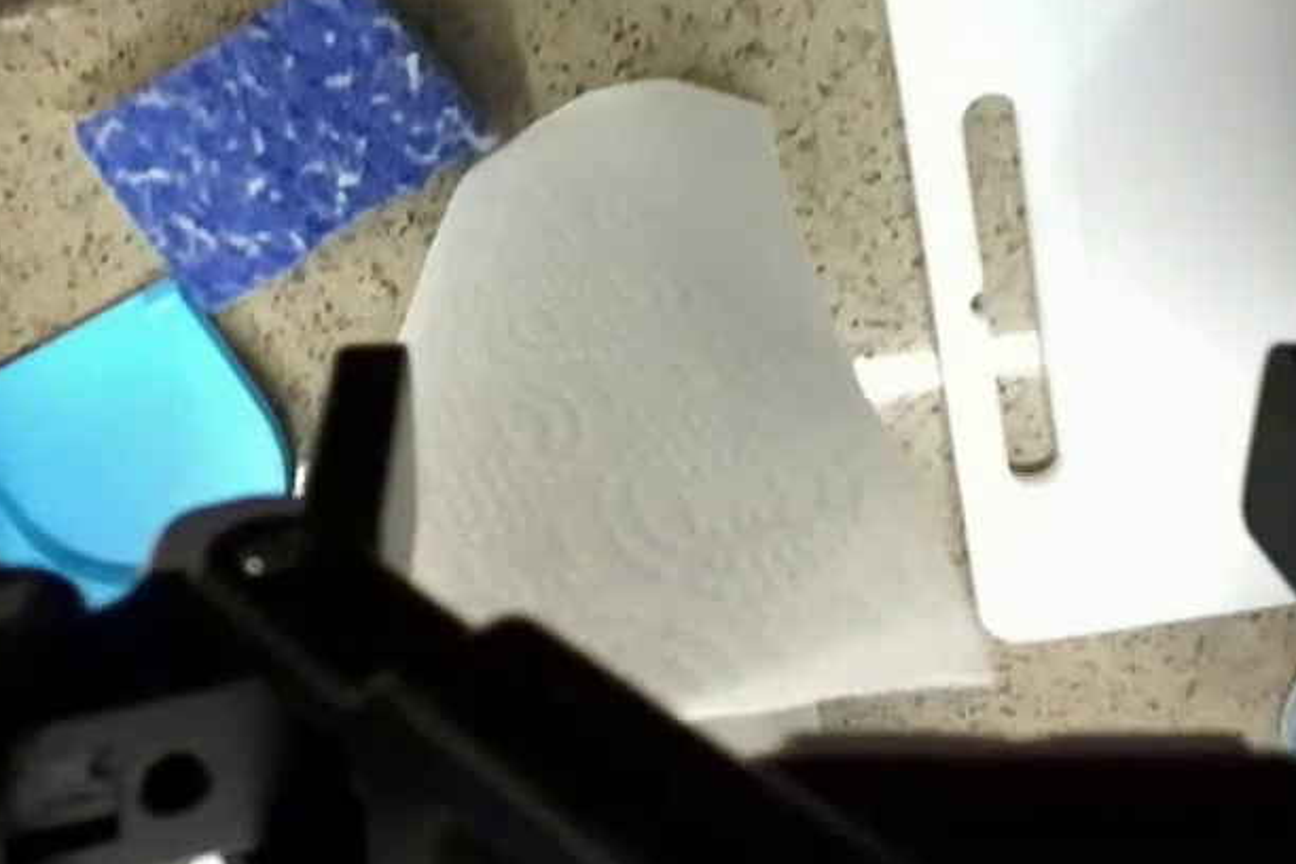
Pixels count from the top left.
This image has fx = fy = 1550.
left or right: which way must the blue sponge at (312,121) shift to be centred horizontally in the frame?
Answer:
right
Is the 20 cm finger gap too small to fit the blue sponge at (312,121)?
Answer:
no
